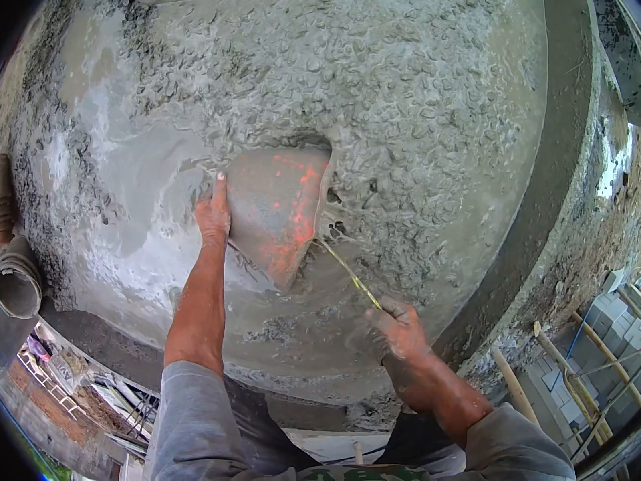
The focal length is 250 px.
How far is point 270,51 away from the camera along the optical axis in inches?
13.84

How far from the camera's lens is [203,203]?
0.39 m

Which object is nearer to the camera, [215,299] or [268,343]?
[215,299]

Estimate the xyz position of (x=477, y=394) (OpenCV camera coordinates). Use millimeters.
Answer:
(235, 238, 266)

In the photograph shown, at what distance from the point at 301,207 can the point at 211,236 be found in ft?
0.51

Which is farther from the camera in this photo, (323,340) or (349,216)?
(323,340)

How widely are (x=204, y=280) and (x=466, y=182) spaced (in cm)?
50.2

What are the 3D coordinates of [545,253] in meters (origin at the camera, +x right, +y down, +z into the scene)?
(0.476, 0.029, 0.363)

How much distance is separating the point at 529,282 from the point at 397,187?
0.37 meters

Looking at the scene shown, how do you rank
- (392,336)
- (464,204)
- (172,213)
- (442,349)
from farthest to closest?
(442,349), (172,213), (464,204), (392,336)

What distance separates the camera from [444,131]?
38.2cm

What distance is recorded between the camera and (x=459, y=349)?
1.763ft

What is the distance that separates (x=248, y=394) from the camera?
443 mm

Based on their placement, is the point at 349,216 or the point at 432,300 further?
the point at 432,300

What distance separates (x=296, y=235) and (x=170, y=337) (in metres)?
0.25

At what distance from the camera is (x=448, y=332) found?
0.61 meters

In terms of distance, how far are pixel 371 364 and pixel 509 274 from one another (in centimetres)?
49.5

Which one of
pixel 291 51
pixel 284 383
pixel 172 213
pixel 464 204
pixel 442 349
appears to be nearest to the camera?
pixel 291 51

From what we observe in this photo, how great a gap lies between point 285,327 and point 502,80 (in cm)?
81.5

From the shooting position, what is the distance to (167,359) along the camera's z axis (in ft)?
0.76

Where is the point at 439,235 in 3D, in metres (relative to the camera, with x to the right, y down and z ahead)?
(0.244, -0.011, 0.468)

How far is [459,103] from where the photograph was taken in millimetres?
356

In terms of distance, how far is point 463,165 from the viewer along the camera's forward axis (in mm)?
410
